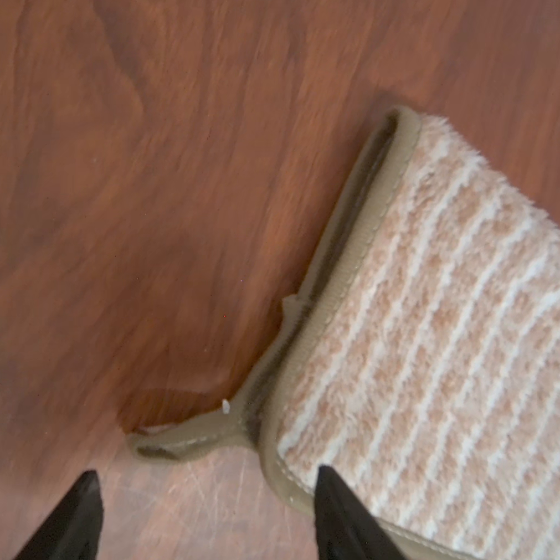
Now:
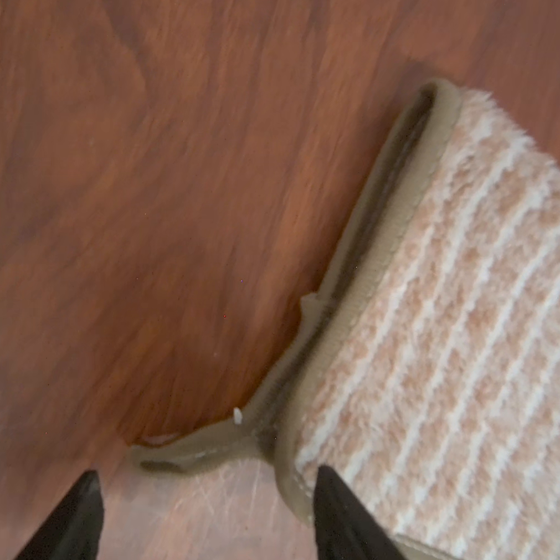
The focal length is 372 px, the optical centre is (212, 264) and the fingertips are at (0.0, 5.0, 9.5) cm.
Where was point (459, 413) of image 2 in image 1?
[426, 404]
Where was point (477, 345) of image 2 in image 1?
[442, 342]
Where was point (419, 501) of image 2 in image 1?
[391, 485]
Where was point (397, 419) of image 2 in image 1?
[370, 408]
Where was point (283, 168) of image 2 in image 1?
[266, 183]
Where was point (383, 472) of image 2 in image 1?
[358, 458]
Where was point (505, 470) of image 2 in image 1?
[470, 457]
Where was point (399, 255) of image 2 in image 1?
[368, 260]
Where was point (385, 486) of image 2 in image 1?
[360, 471]
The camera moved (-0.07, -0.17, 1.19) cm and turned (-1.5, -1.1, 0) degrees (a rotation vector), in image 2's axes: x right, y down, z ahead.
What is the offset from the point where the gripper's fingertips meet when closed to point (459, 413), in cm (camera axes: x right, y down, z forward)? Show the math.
Match in image 1: (426, 404)
Lens distortion: small
Without the rotation = (426, 404) rotated by (1.5, 1.1, 0) degrees = (434, 394)
Parallax in x = 434 - 459 = -25 px
Pixels from centre = 434 - 212 = 222 px
Depth = (focal length · move right - pixels from centre · move ahead) / parallax = (372 · (-0.07) - 222 · 1.19) / (-25) = (-26.04 - 264.18) / (-25) = -290.22 / (-25) = 11.6 cm
Right of the camera ≈ 7.7 cm
Down from the camera ≈ 4.3 cm
From the fingertips = (right, down, depth) - fingertips = (7.7, 4.3, 11.6) - (0.0, 5.0, 9.5) = (7.7, -0.7, 2.1) cm
Between the fingers? no
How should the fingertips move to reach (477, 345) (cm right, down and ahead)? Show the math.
Match in image 1: (442, 342)
Lens distortion: small
Without the rotation = (442, 342) rotated by (1.5, 1.1, 0) degrees = (451, 333)
Parallax in x = 451 - 477 = -26 px
Pixels from centre = 451 - 212 = 239 px
Depth = (focal length · move right - pixels from centre · move ahead) / parallax = (372 · (-0.07) - 239 · 1.19) / (-26) = (-26.04 - 284.41) / (-26) = -310.45 / (-26) = 11.9 cm
Right of the camera ≈ 8.5 cm
Down from the camera ≈ 2.4 cm
From the fingertips = (right, down, depth) - fingertips = (8.5, 2.4, 11.9) - (0.0, 5.0, 9.5) = (8.5, -2.6, 2.4) cm
Between the fingers? no
